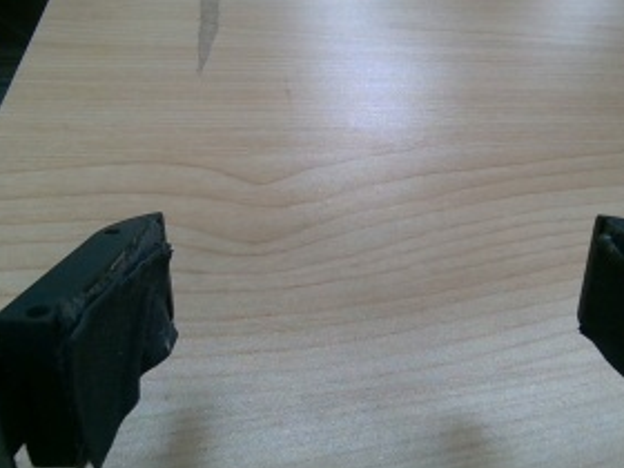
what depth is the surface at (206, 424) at approx. 113mm
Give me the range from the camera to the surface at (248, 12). approx. 238mm
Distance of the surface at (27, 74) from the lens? approx. 196mm
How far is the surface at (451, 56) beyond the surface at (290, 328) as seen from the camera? approx. 95mm
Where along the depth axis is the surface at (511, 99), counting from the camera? approx. 205mm
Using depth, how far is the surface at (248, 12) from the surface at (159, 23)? approx. 43mm
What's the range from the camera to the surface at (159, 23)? approx. 227mm
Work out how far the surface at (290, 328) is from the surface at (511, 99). approx. 145mm
